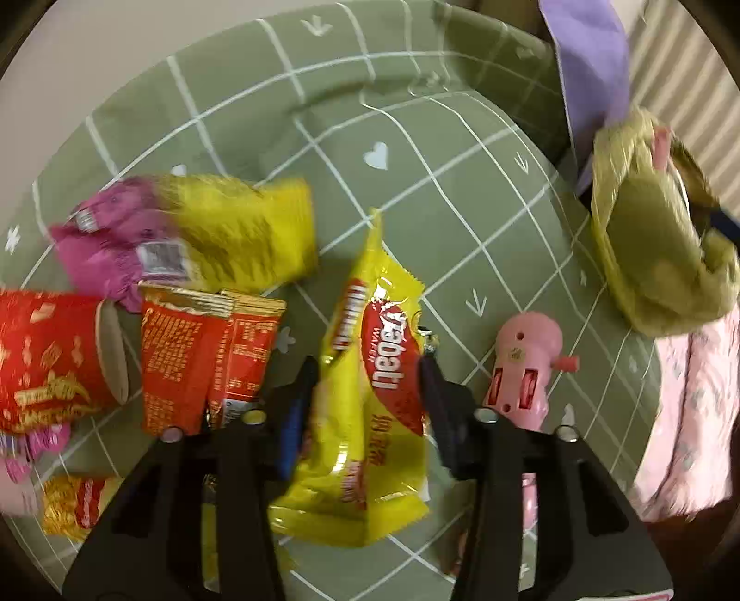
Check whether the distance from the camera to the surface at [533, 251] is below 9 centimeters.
Nope.
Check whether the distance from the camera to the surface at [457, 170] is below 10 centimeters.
Nope.
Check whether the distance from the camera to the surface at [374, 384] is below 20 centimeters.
Yep.
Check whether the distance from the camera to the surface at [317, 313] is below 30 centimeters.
Yep.
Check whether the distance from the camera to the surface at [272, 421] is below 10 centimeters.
Yep.
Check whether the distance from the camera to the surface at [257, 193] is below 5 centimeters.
Nope.
